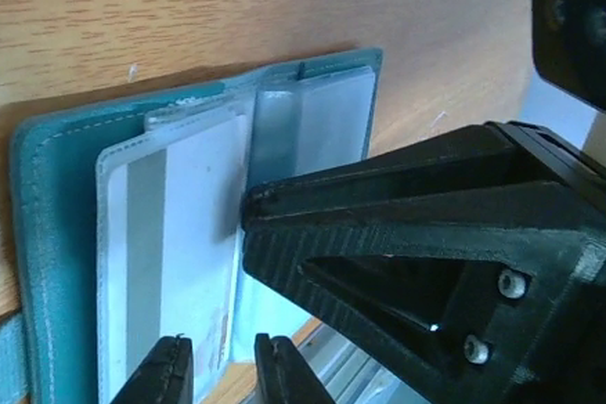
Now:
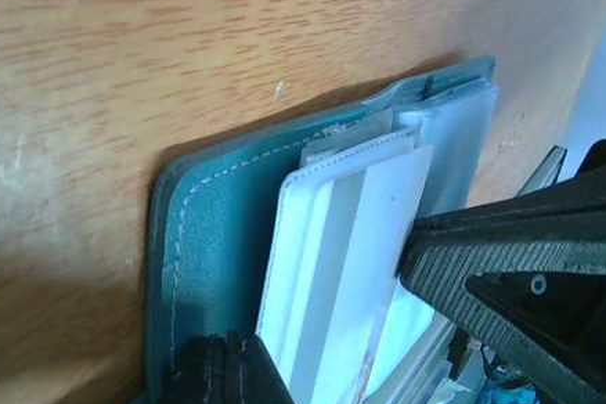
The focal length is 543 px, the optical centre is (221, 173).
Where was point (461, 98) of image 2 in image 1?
[330, 87]
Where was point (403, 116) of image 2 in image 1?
[266, 95]
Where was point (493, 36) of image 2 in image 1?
[386, 38]
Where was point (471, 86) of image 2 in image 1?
[350, 72]
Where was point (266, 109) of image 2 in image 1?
[121, 86]
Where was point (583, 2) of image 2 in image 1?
[505, 12]
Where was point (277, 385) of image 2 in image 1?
on the gripper
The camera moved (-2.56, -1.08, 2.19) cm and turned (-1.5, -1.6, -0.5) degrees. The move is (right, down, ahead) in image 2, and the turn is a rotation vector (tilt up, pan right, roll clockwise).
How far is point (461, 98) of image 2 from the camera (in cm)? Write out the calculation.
Match in image 1: (330, 87)
Lens distortion: small
Without the rotation = (330, 87) rotated by (1.5, 1.6, 0.5) degrees = (347, 73)
Shift in x = 347 − 461 = -114 px
Pixels from centre = 347 − 221 = 126 px
Depth = (focal length × move right − pixels from centre × move ahead) ÷ shift = (543 × (-2.56) − 126 × 2.19) ÷ (-114) = (-1390.08 − 275.94) ÷ (-114) = -1666.02 ÷ (-114) = 14.6 cm
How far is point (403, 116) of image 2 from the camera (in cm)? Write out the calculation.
Match in image 1: (266, 95)
Lens distortion: small
Without the rotation = (266, 95) rotated by (1.5, 1.6, 0.5) degrees = (282, 81)
Shift in x = 282 − 403 = -121 px
Pixels from centre = 282 − 221 = 61 px
Depth = (focal length × move right − pixels from centre × move ahead) ÷ shift = (543 × (-2.56) − 61 × 2.19) ÷ (-121) = (-1390.08 − 133.59) ÷ (-121) = -1523.67 ÷ (-121) = 12.6 cm
